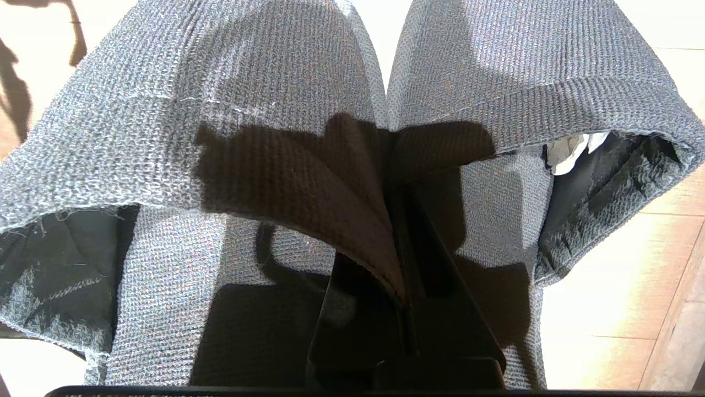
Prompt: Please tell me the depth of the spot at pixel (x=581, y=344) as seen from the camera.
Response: 478mm

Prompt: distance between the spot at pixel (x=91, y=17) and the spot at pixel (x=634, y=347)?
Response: 785mm

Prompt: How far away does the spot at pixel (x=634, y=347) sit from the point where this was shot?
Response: 473mm

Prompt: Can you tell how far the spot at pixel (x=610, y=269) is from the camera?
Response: 438mm

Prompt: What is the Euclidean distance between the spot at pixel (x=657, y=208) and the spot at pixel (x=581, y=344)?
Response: 205mm

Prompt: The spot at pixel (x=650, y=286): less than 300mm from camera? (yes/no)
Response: no

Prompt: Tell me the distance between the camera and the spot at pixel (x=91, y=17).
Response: 388mm

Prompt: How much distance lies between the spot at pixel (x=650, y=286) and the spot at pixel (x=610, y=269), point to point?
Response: 59mm

